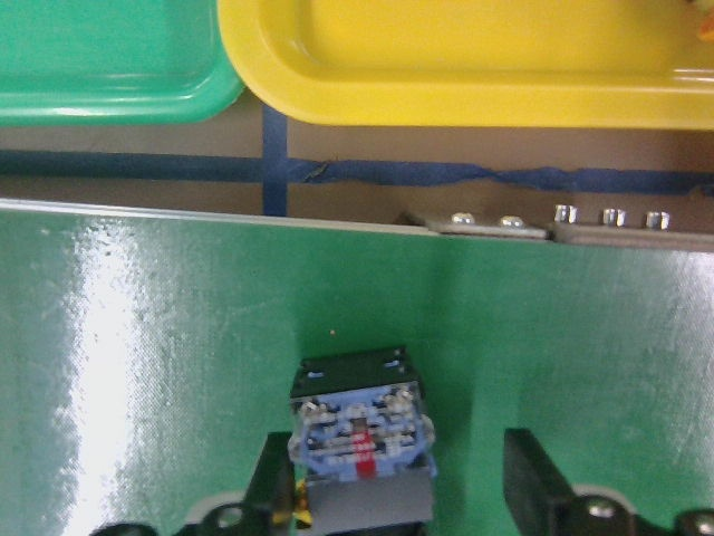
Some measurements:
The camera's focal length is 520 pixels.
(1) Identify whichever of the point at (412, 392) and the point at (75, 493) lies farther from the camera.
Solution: The point at (75, 493).
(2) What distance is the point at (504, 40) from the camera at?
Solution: Roughly 203 millimeters.
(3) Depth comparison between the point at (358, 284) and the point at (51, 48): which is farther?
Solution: The point at (51, 48).
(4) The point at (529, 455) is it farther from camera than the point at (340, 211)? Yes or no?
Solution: No.
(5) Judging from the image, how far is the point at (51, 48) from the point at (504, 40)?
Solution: Roughly 176 millimeters.
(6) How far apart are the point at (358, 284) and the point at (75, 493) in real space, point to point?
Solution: Roughly 110 millimeters.
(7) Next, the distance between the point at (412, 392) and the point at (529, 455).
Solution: Roughly 33 millimeters.
